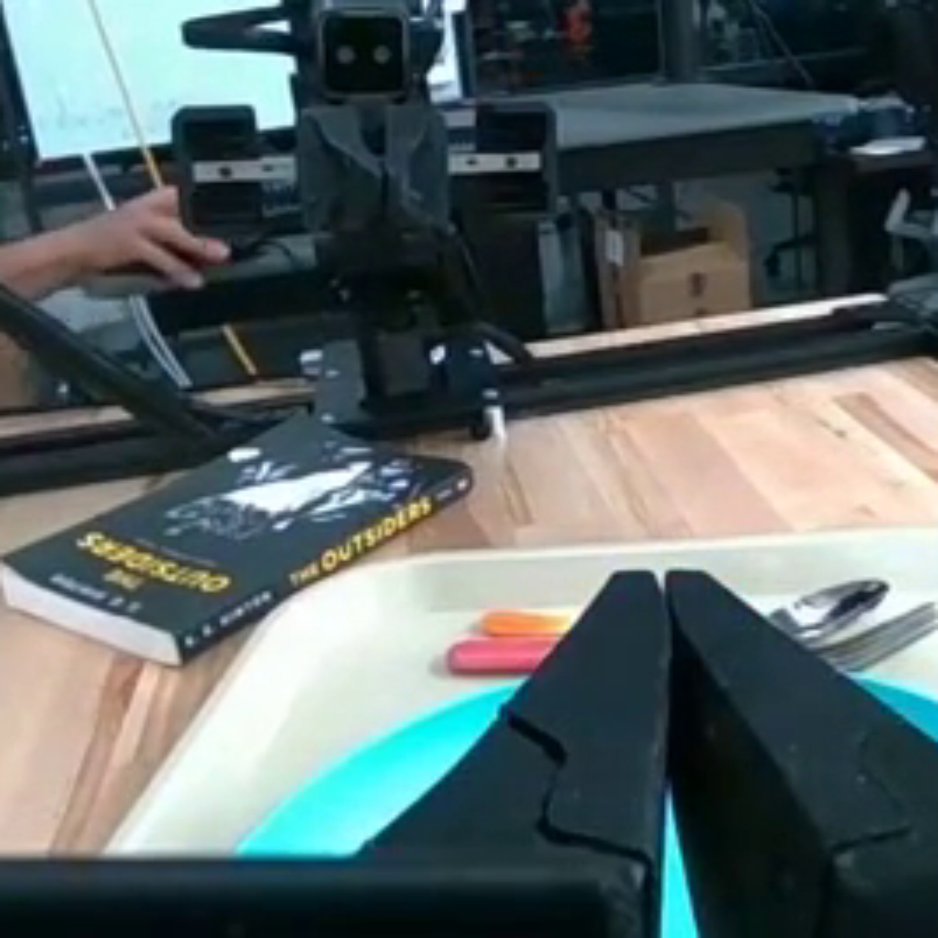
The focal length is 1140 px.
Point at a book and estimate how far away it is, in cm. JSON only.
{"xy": [159, 575], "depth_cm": 54.6}
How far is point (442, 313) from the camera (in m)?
0.761
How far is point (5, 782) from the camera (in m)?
0.427
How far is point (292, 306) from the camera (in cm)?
108.6
